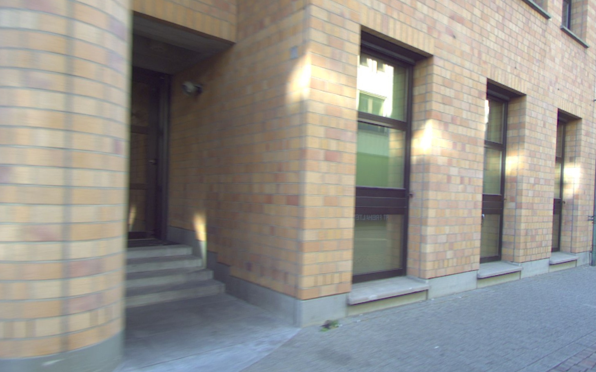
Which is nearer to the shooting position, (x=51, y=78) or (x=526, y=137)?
(x=51, y=78)

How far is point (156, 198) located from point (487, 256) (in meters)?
6.31

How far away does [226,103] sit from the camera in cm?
591

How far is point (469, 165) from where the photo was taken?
6.38 meters

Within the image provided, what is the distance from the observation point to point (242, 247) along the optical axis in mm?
5415

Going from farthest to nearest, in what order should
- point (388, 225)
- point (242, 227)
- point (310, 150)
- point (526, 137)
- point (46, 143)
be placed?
point (526, 137), point (388, 225), point (242, 227), point (310, 150), point (46, 143)

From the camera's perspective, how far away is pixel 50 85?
2904 millimetres

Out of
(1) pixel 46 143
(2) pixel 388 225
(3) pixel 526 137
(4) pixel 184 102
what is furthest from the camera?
(3) pixel 526 137

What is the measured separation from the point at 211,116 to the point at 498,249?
19.6 ft

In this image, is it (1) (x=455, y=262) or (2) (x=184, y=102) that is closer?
(1) (x=455, y=262)

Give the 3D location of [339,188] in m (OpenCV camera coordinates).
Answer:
(0.49, 0.03, 4.71)

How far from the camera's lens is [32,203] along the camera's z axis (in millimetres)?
2852

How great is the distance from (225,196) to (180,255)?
4.34 ft

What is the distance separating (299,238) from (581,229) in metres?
8.30

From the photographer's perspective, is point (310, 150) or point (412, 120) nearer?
point (310, 150)

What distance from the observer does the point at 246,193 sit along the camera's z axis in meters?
5.43

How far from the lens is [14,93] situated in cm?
285

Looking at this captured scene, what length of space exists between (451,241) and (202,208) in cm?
388

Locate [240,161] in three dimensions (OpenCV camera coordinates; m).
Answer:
(-0.77, -0.32, 5.56)

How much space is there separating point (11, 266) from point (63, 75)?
1293 mm

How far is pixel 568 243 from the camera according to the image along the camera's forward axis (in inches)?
373

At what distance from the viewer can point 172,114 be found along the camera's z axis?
7.46 metres

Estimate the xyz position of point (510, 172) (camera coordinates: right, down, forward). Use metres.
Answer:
(4.21, -0.26, 7.78)
